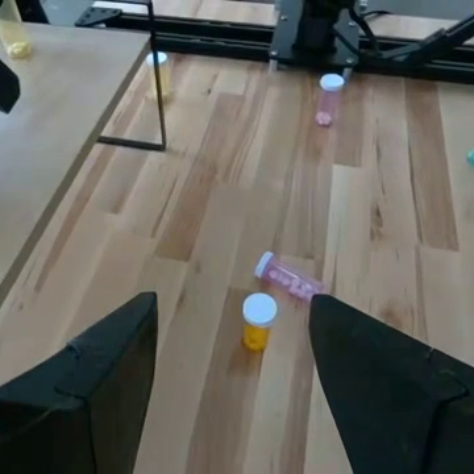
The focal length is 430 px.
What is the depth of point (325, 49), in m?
0.626
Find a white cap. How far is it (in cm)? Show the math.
Pixel: (260, 304)
Opposite edges: (243, 305), (276, 314)
Span in pixels = √((276 - 243)² + (314 - 305)²) = 34 px
Physical span ≈ 2.7 cm
Distance from the camera = focal length · physical span / span in pixels = 430 · 2.7 / 34 = 34.1 cm
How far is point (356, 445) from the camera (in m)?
0.083
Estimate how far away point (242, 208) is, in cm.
48.2
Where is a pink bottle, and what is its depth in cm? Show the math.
Pixel: (329, 80)
Opposite edges: (327, 125), (333, 74)
Span in pixels = √((333 - 327)² + (125 - 74)²) = 51 px
Physical span ≈ 6.8 cm
Distance from the camera = focal length · physical span / span in pixels = 430 · 6.8 / 51 = 57.3 cm
